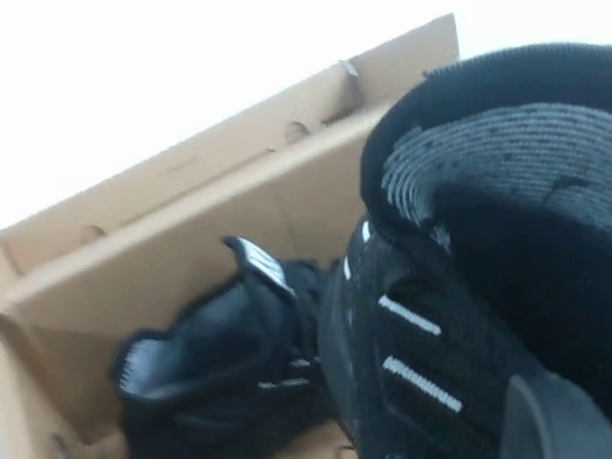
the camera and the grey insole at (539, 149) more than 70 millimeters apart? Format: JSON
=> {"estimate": true}
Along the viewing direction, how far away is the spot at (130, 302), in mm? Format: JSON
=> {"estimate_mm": 497}
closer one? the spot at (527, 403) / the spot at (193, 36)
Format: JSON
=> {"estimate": "spot at (527, 403)"}
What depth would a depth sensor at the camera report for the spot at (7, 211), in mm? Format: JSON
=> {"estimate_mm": 657}
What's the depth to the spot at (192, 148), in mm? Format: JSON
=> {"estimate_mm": 691}
